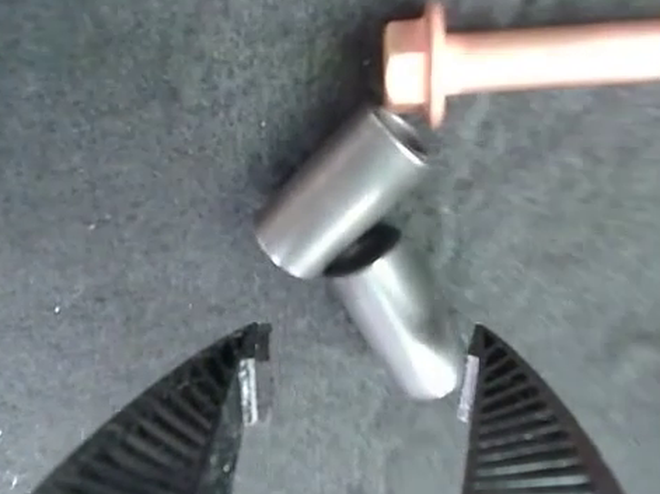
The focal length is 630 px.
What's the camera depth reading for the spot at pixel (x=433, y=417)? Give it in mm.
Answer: ~164 millimetres
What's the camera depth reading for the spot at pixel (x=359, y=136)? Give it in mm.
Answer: ~121 millimetres
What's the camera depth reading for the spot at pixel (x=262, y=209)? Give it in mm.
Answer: ~137 millimetres
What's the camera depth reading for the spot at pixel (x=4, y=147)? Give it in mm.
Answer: ~141 millimetres
